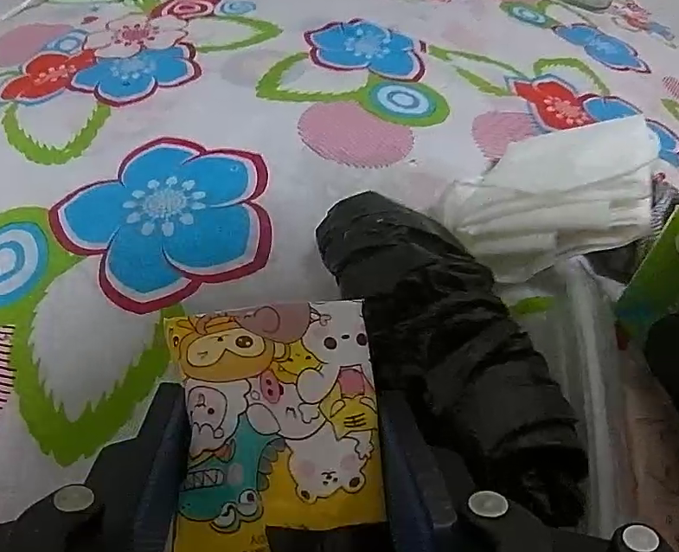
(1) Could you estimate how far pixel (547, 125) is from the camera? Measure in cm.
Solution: 26.5 cm.
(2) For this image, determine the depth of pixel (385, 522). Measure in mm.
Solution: 98 mm.
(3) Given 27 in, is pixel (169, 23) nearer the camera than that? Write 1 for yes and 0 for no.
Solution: 1
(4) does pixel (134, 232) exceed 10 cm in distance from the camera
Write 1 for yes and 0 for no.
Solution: 1
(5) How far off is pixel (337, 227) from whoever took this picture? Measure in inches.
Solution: 6.1 in.
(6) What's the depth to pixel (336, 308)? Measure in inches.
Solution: 5.0 in.
